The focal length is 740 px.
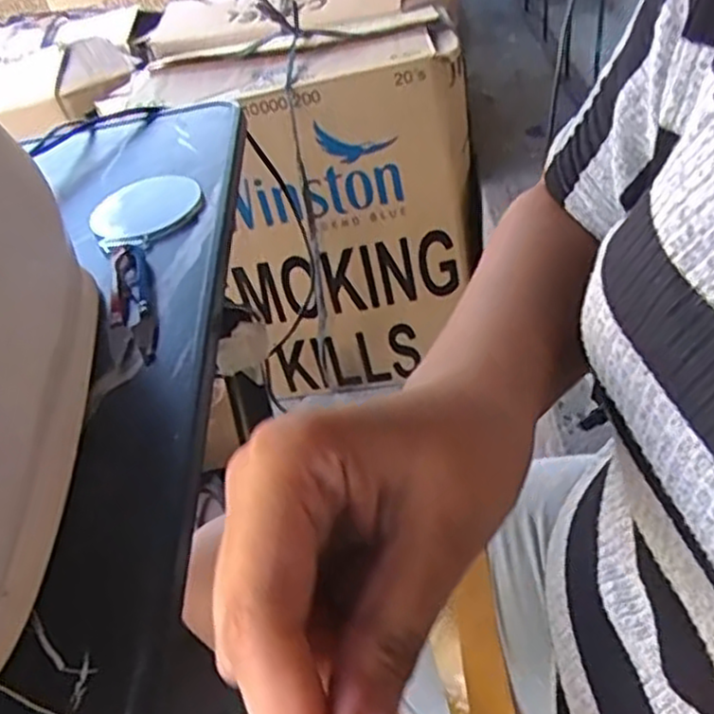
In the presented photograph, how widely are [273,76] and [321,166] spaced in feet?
0.455

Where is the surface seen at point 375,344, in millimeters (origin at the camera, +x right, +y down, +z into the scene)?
(33, -22, 1301)

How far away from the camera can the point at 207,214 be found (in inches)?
18.78

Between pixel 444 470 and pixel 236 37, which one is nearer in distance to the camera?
pixel 444 470

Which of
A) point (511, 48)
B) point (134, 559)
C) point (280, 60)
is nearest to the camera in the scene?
point (134, 559)

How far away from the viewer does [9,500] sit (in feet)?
0.926

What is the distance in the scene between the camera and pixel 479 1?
1.760m

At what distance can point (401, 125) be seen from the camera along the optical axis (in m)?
1.063

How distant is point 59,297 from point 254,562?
0.882 feet

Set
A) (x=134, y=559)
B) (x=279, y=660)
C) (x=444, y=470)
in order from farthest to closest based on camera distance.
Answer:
(x=134, y=559) → (x=444, y=470) → (x=279, y=660)

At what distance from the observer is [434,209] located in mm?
1149

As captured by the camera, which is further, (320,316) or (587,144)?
(320,316)

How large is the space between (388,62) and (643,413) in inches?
34.45

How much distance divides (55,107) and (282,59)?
386 millimetres

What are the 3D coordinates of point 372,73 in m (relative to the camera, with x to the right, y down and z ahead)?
(0.021, -0.385, 1.008)

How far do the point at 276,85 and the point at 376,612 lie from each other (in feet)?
3.194

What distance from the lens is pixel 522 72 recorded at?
1.432 meters

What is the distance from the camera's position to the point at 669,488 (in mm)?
216

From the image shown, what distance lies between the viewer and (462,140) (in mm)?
1124

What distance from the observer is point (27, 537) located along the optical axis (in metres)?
0.289

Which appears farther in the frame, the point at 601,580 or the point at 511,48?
the point at 511,48

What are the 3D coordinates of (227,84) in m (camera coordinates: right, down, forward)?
(-0.184, -0.388, 1.064)

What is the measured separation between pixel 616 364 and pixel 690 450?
0.038 meters
